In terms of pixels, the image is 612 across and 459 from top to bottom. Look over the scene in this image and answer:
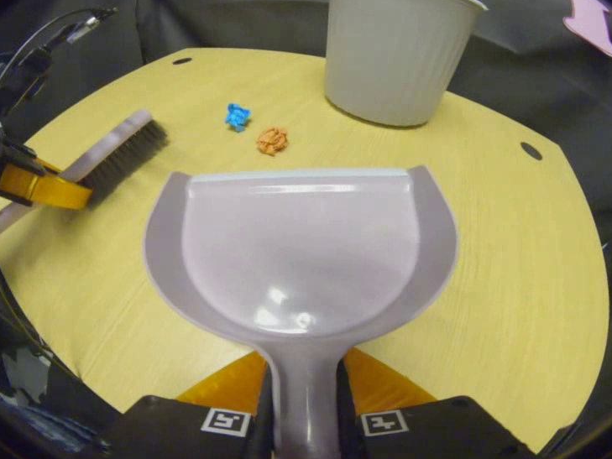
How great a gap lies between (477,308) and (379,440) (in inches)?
7.54

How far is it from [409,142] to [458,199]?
4.51 inches

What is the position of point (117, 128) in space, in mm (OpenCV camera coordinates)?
(-223, -142, 254)

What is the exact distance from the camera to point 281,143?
30.5 centimetres

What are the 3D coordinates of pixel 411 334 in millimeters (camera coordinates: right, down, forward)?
(81, 89, 185)

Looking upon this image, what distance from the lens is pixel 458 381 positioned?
159 mm

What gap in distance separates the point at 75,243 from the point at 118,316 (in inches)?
4.82

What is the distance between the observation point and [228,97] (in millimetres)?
399

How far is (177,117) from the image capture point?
36.6cm

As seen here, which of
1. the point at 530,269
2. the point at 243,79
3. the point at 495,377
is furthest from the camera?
the point at 243,79

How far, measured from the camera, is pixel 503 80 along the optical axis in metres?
0.44

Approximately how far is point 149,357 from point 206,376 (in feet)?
0.17

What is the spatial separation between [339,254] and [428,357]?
0.12 metres

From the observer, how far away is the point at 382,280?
0.17 metres

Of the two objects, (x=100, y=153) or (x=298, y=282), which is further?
(x=100, y=153)

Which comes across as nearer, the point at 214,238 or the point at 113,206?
the point at 214,238

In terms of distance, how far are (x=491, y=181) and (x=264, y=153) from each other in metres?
0.29

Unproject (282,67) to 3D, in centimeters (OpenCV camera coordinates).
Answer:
(-4.7, -39.2, 49.3)

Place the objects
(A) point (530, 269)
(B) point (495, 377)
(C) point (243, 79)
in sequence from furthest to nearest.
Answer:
(C) point (243, 79)
(A) point (530, 269)
(B) point (495, 377)

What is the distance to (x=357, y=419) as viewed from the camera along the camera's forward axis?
0.07 meters

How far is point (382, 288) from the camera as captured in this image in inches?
6.54

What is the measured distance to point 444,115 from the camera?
0.39 meters

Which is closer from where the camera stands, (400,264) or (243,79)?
(400,264)
